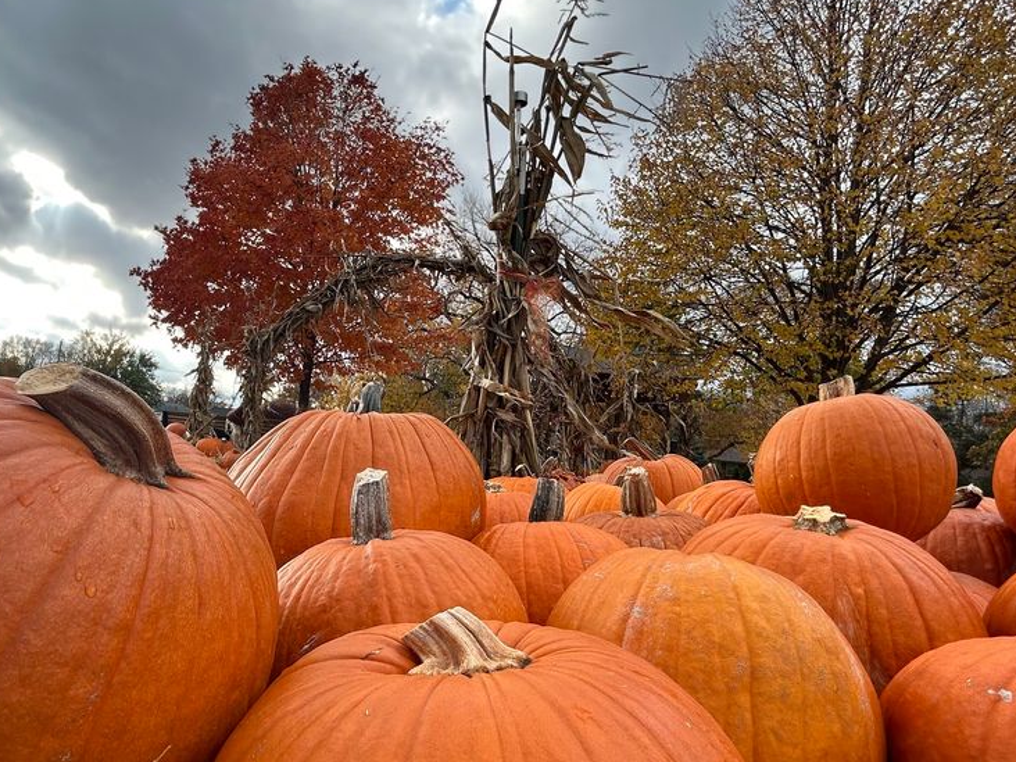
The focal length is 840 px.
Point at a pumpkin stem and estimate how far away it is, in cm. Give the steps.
Position in the image: (104, 419)
Edges: (34, 368), (185, 475)
Apparent size = √((185 - 34)² + (475 - 368)²) = 185 px
True size ≈ 12.0 cm
Distance = focal length × true size / apparent size = 840 × 12.0 / 185 = 54.5 cm
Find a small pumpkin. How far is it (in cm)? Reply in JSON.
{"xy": [755, 687], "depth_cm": 59.1}
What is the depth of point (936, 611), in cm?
75.3
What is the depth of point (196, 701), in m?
0.49
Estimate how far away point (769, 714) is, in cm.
58.3
